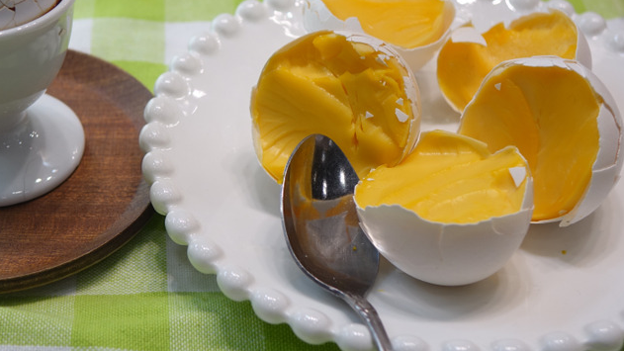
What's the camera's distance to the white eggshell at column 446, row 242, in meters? I'd estimate 0.281 m.
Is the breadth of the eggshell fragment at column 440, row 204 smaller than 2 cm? No.
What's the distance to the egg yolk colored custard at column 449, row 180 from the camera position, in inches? It's roughly 11.7 in from the lens.
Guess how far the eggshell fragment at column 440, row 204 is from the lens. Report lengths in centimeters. Close to 29.0 cm.
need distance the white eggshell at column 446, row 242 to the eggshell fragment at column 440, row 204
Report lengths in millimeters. Roughly 13 mm.
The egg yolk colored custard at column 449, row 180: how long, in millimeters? Maybe 41 mm.
